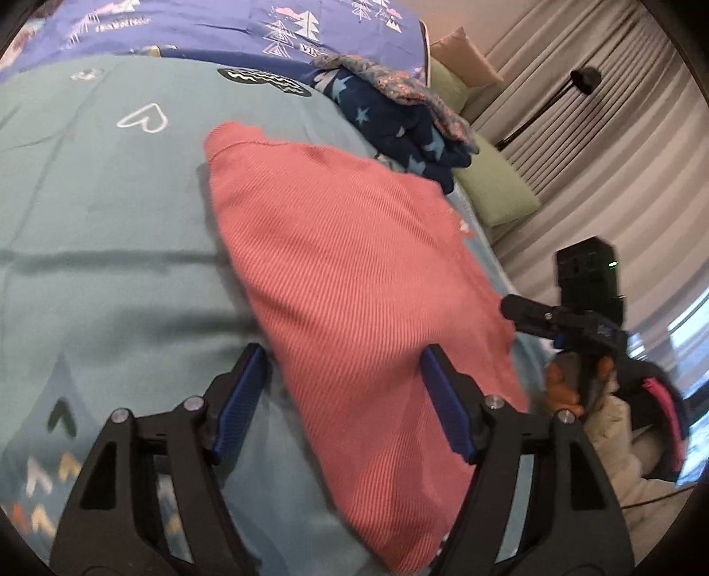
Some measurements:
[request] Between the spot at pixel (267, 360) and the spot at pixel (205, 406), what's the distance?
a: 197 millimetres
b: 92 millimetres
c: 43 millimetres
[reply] c
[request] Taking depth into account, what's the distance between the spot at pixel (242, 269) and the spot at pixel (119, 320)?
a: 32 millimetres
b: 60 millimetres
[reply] b
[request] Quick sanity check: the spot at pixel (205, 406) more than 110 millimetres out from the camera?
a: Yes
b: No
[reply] b
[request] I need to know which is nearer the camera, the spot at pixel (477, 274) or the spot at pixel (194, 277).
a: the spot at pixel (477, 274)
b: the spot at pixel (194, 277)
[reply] b
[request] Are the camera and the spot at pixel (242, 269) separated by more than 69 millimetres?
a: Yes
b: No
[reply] a
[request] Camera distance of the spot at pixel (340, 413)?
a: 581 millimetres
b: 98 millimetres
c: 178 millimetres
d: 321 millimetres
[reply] b
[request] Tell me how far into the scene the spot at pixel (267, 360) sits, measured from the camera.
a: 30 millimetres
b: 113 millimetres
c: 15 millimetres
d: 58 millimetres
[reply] b
